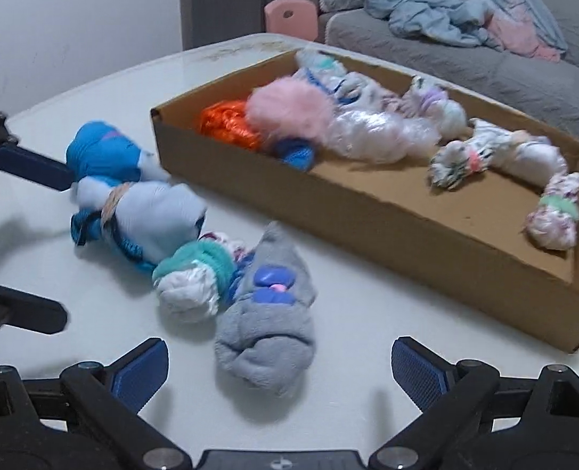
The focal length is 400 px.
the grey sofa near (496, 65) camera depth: 100.9 cm.
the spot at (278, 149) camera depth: 29.8 cm.
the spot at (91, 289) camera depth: 20.7 cm.
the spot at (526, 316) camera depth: 18.7 cm.
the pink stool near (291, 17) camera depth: 113.1 cm.
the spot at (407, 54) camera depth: 111.6 cm.
